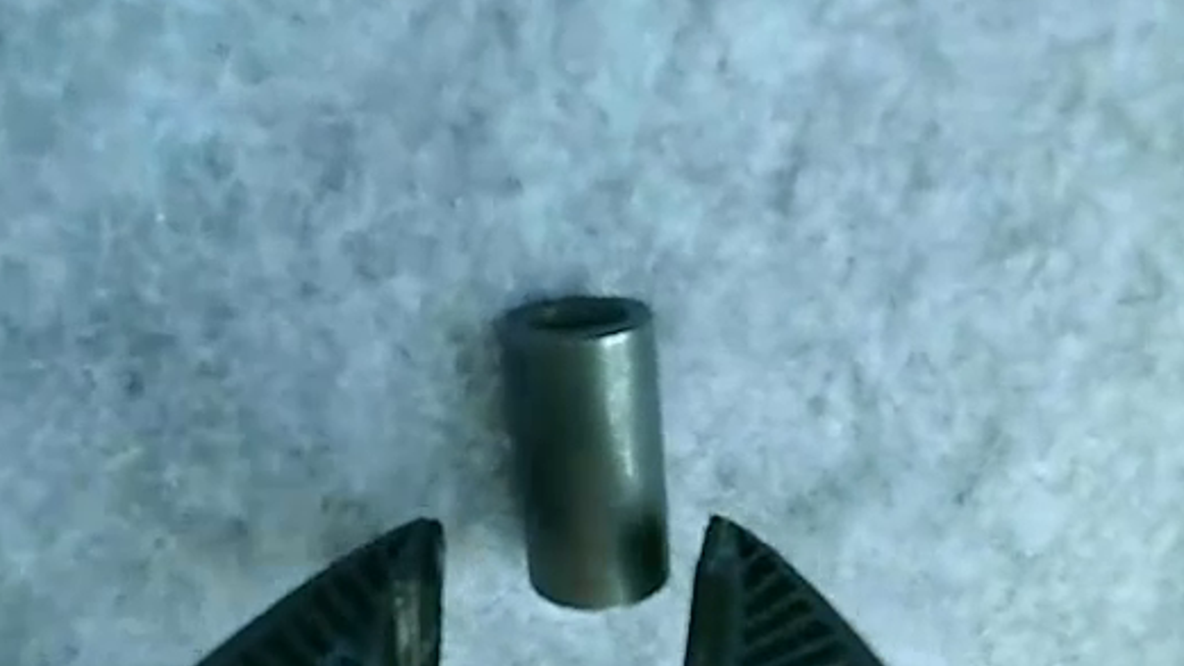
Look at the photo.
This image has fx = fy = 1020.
depth of the short dark metal cylindrical sleeve at (580, 371) ... 0.113 metres
the short dark metal cylindrical sleeve at (580, 371) longest dimension ... 0.037 metres
the short dark metal cylindrical sleeve at (580, 371) est. width ... 0.018 metres
